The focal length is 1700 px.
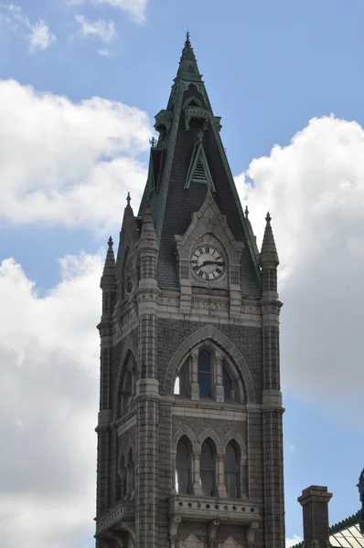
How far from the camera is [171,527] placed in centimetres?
7919

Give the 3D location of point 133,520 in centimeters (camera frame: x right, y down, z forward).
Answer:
(-225, 1153, 7956)

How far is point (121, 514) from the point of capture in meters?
79.9

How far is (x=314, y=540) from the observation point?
79.5m

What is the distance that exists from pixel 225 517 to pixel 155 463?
4.17 meters

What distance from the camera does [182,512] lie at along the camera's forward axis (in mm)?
79125

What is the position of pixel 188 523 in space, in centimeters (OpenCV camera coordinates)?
(32, 1176, 7994)

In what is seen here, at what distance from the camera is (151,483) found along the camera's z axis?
79438 mm

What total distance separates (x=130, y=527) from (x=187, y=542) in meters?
2.80

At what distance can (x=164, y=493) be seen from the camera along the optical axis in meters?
79.9

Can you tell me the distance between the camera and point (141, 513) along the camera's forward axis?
259 ft

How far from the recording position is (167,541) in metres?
79.2

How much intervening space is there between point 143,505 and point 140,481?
3.89ft

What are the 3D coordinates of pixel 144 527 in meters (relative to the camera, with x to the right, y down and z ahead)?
(-1.71, 11.71, 78.50)

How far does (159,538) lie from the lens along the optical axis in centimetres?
7900
